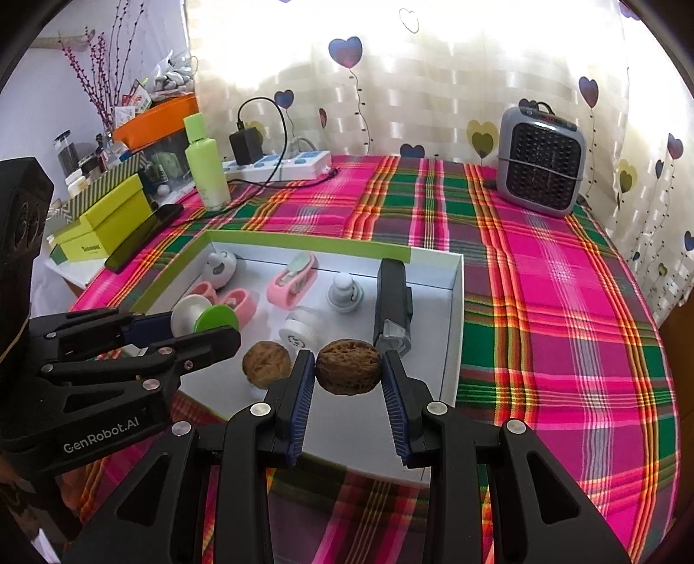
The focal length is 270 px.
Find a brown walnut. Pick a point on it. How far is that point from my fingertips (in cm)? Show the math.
Where the fingertips would meet: at (347, 364), depth: about 12.9 cm
Brown walnut: at (348, 367), depth: about 11.1 cm
Forward = object depth - fingertip depth = 11.1 - 12.9 = -1.8 cm
Right of the fingertips: about 0.0 cm
Down from the fingertips: about -0.4 cm
Straight-line distance = sqrt(forward^2 + right^2 + down^2) = sqrt((-1.8)^2 + 0.0^2 + (-0.4)^2) = 1.8 cm
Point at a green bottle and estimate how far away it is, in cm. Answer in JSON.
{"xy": [206, 163], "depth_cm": 30.6}
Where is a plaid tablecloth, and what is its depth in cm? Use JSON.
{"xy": [563, 304], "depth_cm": 16.9}
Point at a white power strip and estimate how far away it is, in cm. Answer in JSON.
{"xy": [285, 167], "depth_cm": 37.7}
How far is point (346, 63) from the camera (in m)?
0.339
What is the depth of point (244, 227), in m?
0.297
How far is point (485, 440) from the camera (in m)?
0.064
